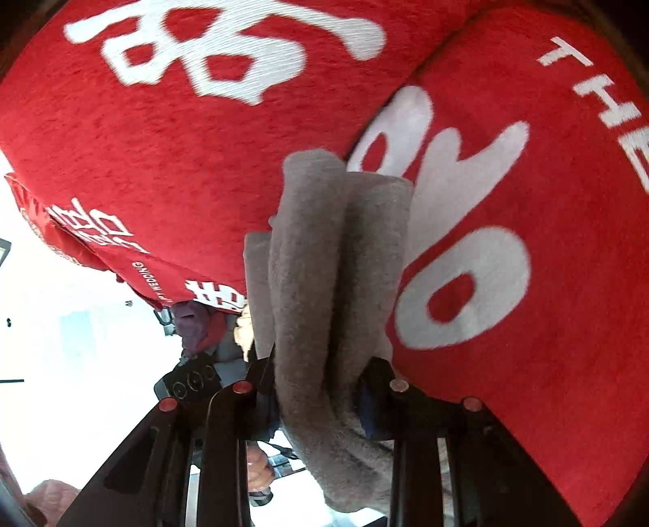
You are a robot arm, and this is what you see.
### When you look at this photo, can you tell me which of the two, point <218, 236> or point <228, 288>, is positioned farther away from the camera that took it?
Looks like point <228, 288>.

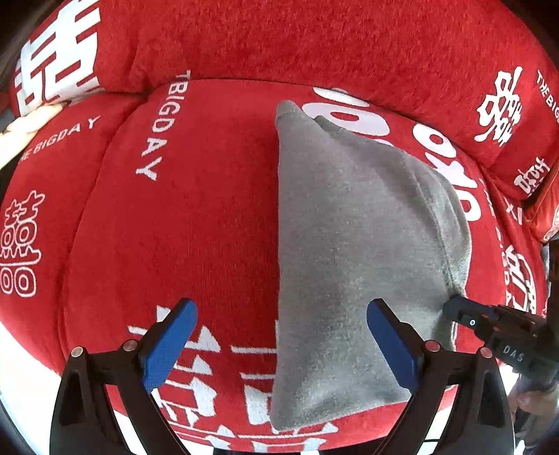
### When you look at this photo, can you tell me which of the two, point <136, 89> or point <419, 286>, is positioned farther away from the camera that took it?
Looks like point <136, 89>.

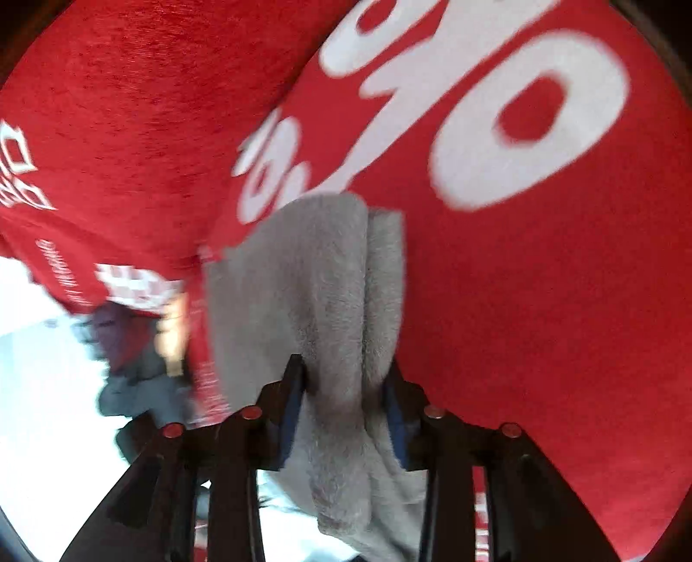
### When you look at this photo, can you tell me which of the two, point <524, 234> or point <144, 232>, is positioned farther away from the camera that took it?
Looks like point <144, 232>.

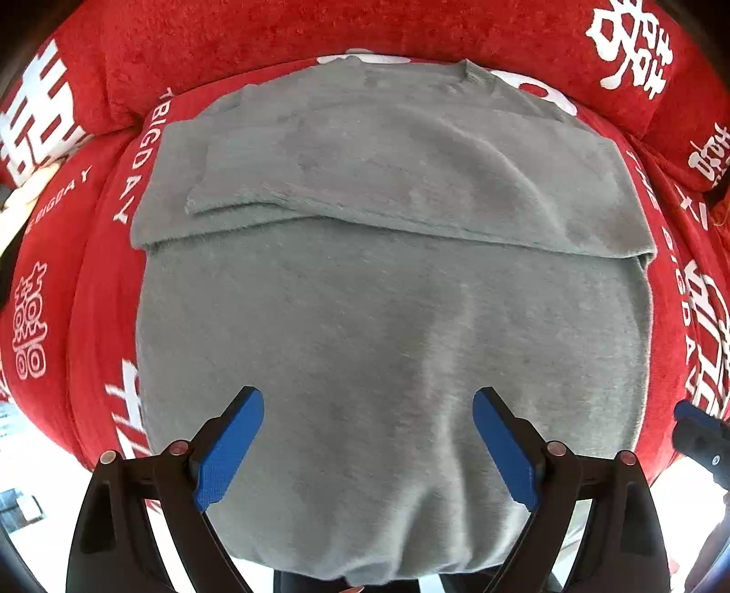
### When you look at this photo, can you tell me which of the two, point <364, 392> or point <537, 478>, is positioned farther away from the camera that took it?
Looks like point <364, 392>.

